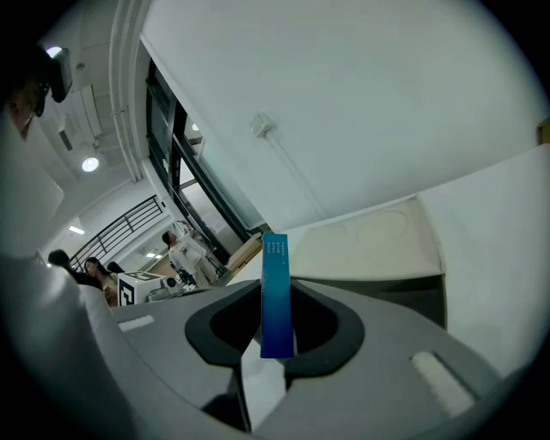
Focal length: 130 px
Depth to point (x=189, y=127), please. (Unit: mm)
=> 1439 millimeters
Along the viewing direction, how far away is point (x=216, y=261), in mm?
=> 3354 millimeters
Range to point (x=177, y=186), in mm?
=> 2798 millimeters
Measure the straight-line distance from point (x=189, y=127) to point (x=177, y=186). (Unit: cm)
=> 192.1 centimeters
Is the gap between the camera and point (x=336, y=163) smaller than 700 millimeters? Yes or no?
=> Yes
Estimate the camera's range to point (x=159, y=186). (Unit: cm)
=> 333.5 centimeters
